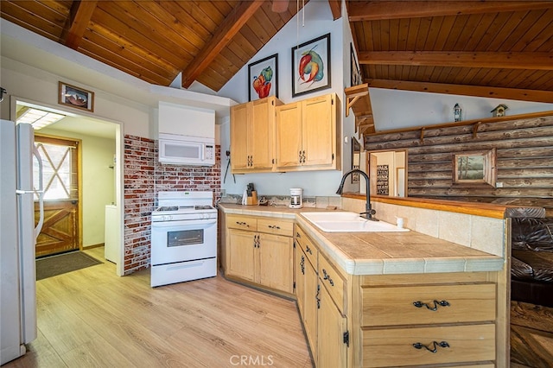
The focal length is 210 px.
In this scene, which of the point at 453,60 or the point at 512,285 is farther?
the point at 453,60

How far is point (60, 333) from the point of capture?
176cm

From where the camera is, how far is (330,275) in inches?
42.2

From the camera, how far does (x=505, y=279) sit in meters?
0.83

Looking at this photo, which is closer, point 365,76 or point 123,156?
point 123,156

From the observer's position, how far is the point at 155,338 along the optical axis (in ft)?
5.59

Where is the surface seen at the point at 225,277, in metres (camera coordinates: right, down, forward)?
(-0.67, 1.23, 2.76)

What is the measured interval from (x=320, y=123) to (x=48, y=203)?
15.5 feet

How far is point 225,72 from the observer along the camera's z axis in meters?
3.41

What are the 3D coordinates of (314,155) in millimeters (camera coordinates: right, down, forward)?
(433, -334, 2434)

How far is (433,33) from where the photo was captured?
2832 mm

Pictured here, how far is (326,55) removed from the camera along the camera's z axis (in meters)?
2.60

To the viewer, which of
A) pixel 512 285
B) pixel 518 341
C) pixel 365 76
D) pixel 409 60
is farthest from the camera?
pixel 365 76

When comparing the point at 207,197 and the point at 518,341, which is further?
the point at 207,197

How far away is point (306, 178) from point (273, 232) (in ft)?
2.94

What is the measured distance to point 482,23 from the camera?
2.52 m

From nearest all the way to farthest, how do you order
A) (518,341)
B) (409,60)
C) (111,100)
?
(518,341), (111,100), (409,60)

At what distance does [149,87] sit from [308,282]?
291 centimetres

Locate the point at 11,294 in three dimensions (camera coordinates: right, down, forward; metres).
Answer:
(-1.83, 0.76, 1.46)

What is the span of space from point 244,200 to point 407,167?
3.39 m

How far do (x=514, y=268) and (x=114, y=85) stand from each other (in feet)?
15.5

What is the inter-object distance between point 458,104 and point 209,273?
5.24m

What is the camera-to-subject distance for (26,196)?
153 centimetres
